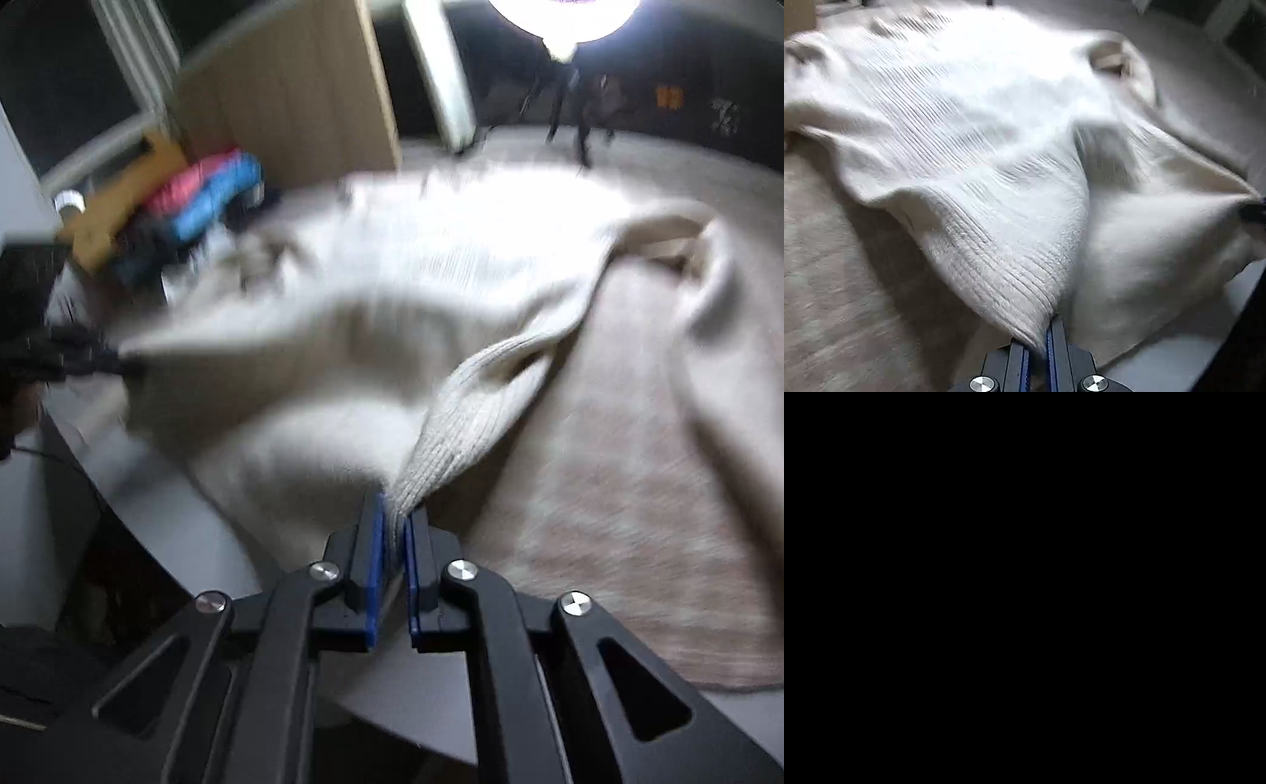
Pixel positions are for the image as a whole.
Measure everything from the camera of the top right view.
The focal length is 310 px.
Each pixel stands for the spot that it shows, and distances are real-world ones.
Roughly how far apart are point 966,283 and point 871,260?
9.0 cm

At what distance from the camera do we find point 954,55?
0.334 m

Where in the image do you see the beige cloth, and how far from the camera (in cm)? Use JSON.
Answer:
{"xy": [793, 303], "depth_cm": 14.7}

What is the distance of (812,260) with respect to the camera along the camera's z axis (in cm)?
16.7

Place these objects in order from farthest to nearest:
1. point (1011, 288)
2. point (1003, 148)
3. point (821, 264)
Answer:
1. point (1003, 148)
2. point (821, 264)
3. point (1011, 288)

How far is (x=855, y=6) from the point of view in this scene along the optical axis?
0.389 m

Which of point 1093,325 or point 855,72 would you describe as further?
point 855,72

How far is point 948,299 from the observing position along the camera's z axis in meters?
0.183

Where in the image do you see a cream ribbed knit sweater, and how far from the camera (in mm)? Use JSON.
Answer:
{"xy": [964, 127], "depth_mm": 258}

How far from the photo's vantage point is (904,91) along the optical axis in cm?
27.5

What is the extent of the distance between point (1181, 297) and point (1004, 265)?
17.5 centimetres

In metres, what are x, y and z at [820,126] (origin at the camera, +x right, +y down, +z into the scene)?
(-0.184, -0.069, 0.230)

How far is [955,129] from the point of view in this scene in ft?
0.836

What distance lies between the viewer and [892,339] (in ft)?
0.512

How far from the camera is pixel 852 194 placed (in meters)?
0.202

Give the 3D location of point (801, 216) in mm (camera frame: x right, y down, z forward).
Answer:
(-163, 8, 181)

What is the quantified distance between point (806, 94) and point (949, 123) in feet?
0.504

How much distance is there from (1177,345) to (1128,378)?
6.0 centimetres

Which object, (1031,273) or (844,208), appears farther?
(844,208)
